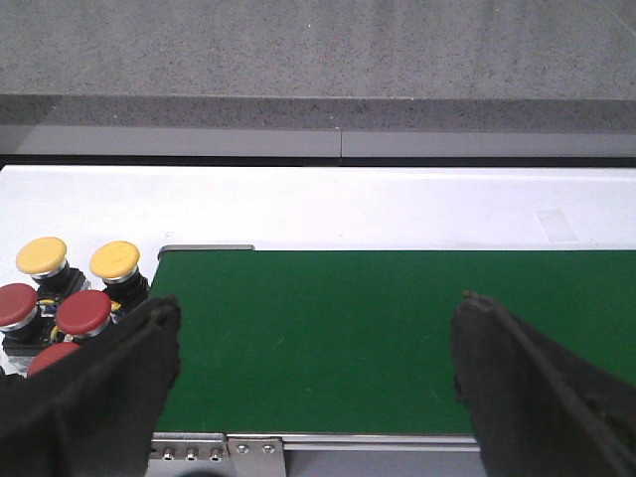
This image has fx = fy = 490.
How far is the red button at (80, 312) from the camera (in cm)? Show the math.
Actual span ≈ 3.6 cm
Opposite edges: (58, 312), (109, 312)
Span in the image = 109 − 58 = 51 px
Depth = focal length × actual span / span in the image = 490 × 3.6 / 51 = 34.6 cm
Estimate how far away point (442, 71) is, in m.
0.564
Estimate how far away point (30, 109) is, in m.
0.555
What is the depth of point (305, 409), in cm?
30.5
